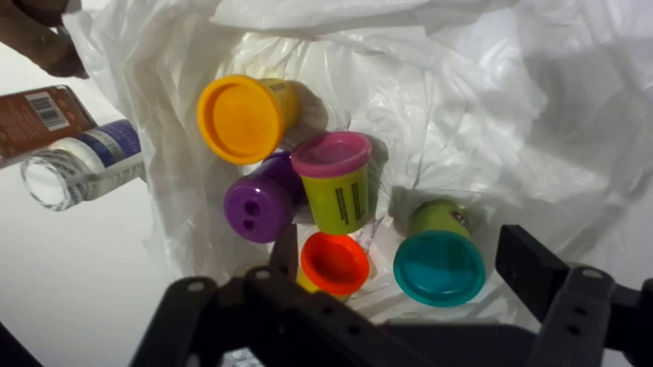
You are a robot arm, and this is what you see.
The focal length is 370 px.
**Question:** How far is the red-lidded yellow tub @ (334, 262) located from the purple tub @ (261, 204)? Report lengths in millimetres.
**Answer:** 76 millimetres

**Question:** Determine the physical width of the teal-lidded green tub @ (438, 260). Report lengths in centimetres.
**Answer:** 5.0 centimetres

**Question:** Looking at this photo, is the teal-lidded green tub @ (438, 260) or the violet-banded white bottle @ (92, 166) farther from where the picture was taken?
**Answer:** The violet-banded white bottle

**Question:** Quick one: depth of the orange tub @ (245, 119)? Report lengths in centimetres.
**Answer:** 21.6 centimetres

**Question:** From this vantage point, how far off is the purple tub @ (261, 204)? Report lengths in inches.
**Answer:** 9.0 inches

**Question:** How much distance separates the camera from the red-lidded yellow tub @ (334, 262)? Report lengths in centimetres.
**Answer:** 27.2 centimetres

